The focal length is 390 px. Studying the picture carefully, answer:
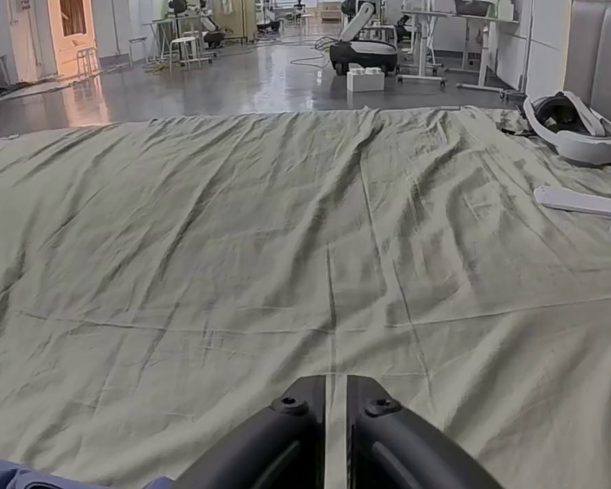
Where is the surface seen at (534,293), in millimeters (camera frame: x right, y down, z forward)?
(247, 57, 377)

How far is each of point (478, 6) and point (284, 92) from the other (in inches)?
80.37

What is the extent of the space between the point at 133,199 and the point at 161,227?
0.122m

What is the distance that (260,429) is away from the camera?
0.253 ft

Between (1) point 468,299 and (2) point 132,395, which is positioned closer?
(2) point 132,395

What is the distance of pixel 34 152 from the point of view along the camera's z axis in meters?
0.884

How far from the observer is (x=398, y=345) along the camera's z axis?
1.123ft

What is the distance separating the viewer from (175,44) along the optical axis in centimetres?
505.2

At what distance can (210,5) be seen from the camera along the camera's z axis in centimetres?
595.8

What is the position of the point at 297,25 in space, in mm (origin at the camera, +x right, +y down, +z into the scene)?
(-189, -3665, 5934)

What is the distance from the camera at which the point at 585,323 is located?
332 mm

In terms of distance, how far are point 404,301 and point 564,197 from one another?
36.2 cm

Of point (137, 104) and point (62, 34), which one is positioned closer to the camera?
point (137, 104)

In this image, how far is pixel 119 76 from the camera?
512.1cm

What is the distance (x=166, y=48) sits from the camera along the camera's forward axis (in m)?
5.719

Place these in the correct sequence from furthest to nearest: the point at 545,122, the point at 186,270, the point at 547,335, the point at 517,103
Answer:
1. the point at 517,103
2. the point at 545,122
3. the point at 186,270
4. the point at 547,335

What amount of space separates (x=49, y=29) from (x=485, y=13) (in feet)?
22.934

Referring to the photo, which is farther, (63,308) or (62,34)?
(62,34)

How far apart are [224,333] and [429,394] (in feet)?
0.631

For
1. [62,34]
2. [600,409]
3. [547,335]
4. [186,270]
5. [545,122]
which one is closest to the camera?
[600,409]

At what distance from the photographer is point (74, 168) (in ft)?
2.457

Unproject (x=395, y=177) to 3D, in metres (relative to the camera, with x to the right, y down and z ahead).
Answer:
(0.147, -0.108, 0.622)

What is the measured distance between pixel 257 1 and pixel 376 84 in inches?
161.40
